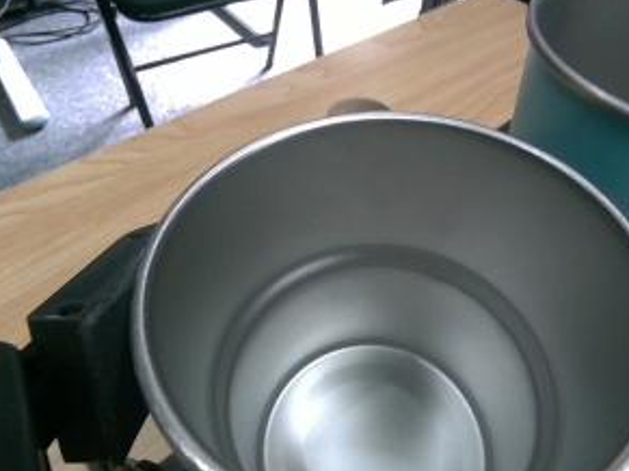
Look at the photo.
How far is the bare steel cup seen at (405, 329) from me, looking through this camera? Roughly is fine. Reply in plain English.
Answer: Looks like 11 centimetres.
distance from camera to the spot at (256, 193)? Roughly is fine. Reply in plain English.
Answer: It's about 8 centimetres away.
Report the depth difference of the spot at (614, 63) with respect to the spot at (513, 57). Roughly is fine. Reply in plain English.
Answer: My estimate is -24 centimetres.
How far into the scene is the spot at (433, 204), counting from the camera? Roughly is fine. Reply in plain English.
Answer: 9 centimetres.
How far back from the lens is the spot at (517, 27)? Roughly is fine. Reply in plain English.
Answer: About 42 centimetres.
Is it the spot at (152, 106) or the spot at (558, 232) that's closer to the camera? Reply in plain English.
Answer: It's the spot at (558, 232).
